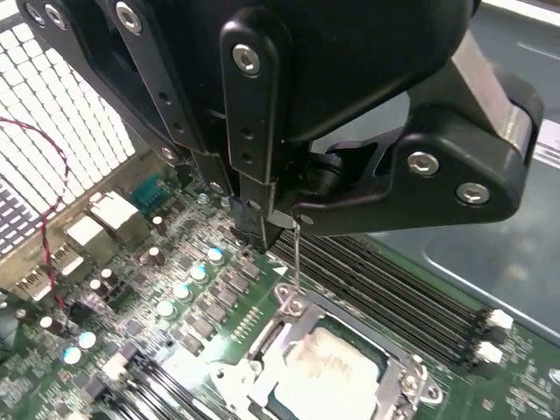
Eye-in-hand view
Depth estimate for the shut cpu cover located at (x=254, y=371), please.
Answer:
17.5 centimetres
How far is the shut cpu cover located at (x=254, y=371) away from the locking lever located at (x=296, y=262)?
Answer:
6.6 centimetres
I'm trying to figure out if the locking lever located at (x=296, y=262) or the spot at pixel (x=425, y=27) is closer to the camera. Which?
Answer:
the spot at pixel (x=425, y=27)
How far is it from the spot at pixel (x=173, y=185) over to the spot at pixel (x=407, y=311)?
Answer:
17.0 centimetres
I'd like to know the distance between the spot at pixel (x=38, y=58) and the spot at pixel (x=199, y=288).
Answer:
13.5 centimetres
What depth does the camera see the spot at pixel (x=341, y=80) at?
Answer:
6.5 centimetres
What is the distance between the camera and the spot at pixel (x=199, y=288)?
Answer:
20.3 centimetres
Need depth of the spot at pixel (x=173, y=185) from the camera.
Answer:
24.1 centimetres
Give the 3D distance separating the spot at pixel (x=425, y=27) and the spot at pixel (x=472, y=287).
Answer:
18.9 centimetres
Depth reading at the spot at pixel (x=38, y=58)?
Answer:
14.0 centimetres
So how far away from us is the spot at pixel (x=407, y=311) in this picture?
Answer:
19.7 centimetres
